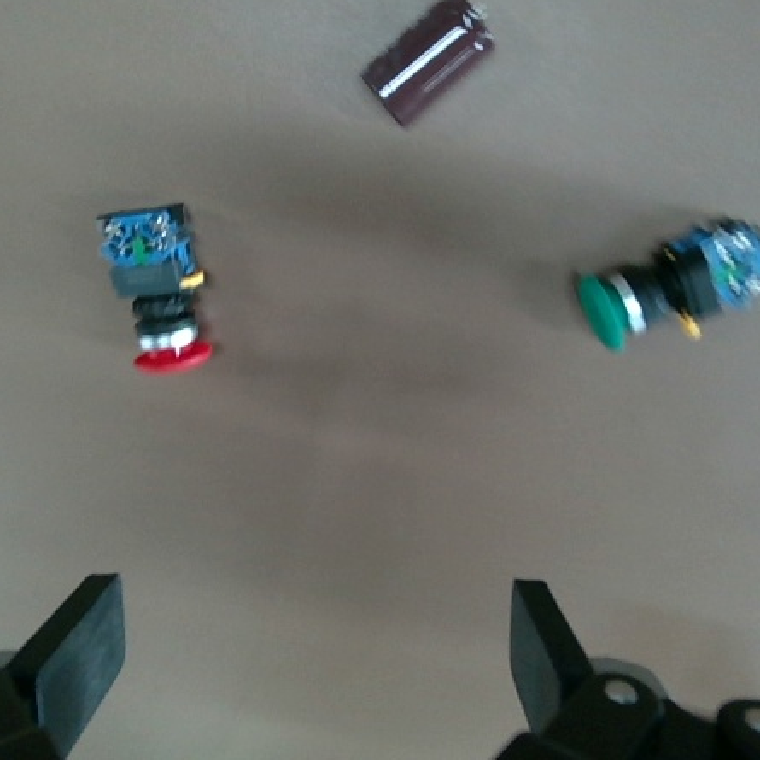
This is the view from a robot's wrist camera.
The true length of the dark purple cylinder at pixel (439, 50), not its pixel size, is 5.3 cm.
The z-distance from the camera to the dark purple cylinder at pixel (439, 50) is 27.1 cm.
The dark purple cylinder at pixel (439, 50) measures 2.8 cm across.
